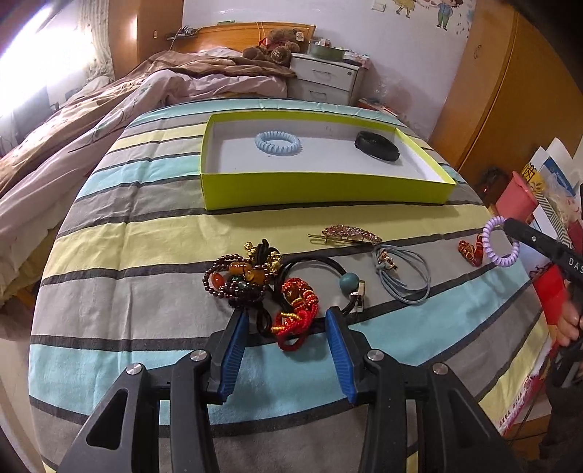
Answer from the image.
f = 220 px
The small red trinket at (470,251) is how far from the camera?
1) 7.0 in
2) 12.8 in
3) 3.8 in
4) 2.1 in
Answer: 1)
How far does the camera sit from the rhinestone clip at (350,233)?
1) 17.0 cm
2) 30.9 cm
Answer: 1)
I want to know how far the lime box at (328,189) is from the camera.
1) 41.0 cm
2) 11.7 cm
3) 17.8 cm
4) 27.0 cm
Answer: 3)
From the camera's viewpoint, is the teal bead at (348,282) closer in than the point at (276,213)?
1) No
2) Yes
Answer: 2)
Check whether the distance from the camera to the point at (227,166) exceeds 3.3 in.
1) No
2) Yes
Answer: 2)
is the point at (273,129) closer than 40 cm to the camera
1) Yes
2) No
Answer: 1)
